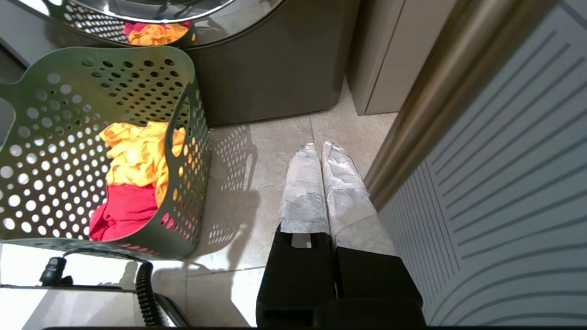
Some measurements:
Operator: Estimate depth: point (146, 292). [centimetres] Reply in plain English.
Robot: In this image, the depth of point (146, 292) is roughly 42cm.
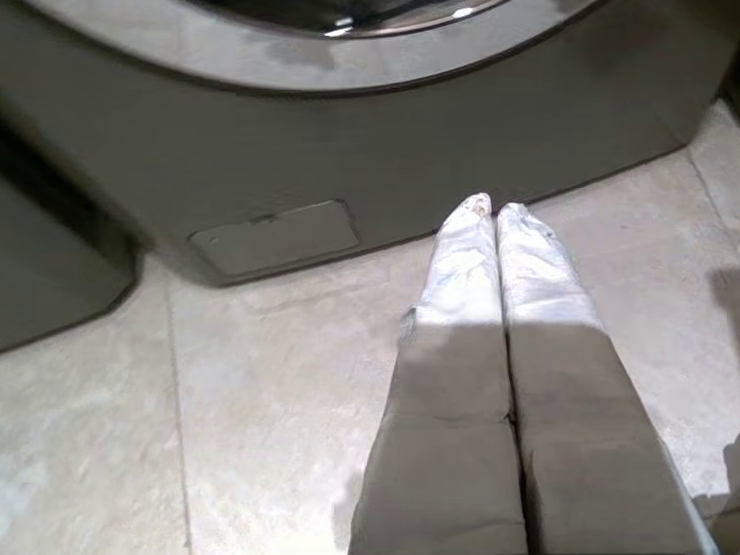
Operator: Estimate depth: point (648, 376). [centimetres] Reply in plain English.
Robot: In this image, the depth of point (648, 376) is roughly 70cm.
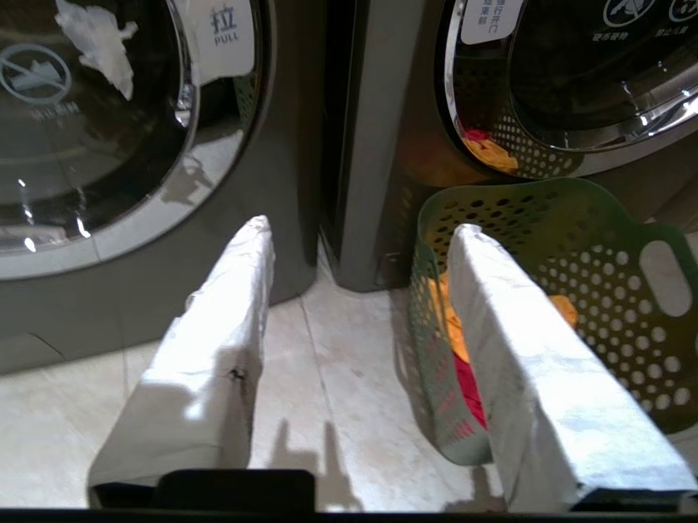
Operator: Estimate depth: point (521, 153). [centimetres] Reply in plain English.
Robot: In this image, the depth of point (521, 153) is roughly 63cm.
